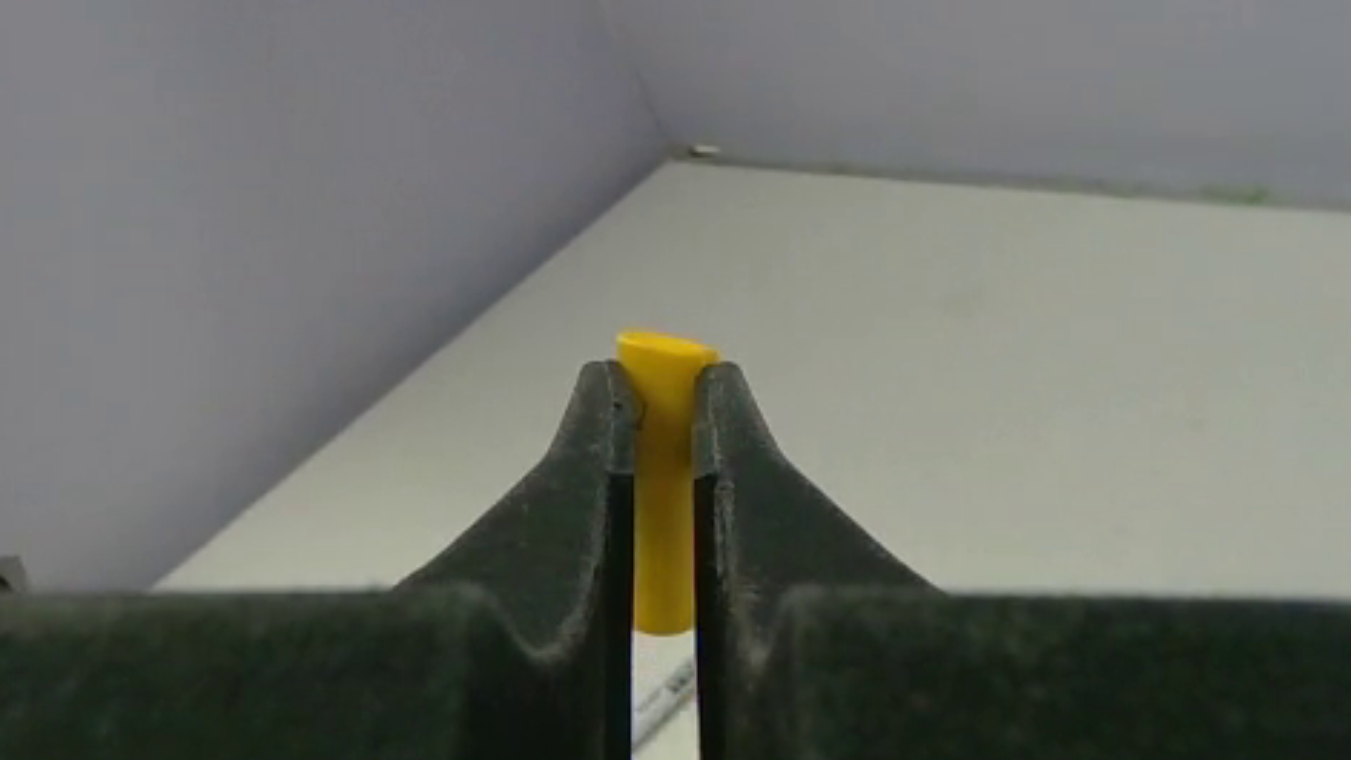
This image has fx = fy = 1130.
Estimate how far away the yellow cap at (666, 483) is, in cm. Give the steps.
Physical size ~ 3.6 cm
Opposite edges: (666, 336), (666, 632)
Size in the image = 632 - 336 = 296 px
Distance = focal length * physical size / size in the image = 1130 * 3.6 / 296 = 13.7 cm
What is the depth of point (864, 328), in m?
0.675
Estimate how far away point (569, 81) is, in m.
0.941
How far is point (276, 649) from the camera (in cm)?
3.4
